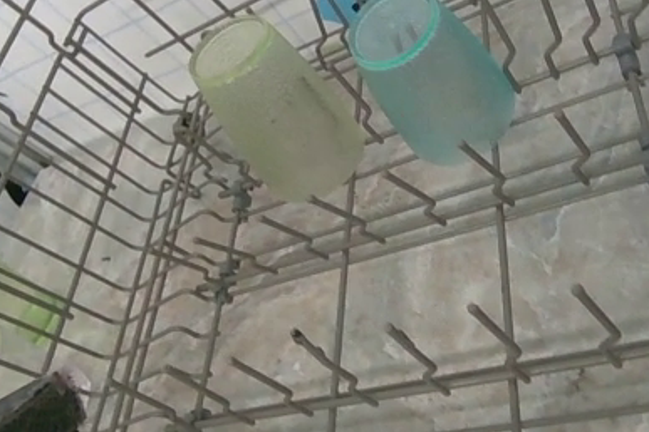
Operator: Looking at this picture, how long is the light green tumbler @ column 290, row 124? [centimeters]
Robot: 13.3 cm
Operator: the light green tumbler @ column 290, row 124 how wide
[centimeters]
Robot: 7.0 cm
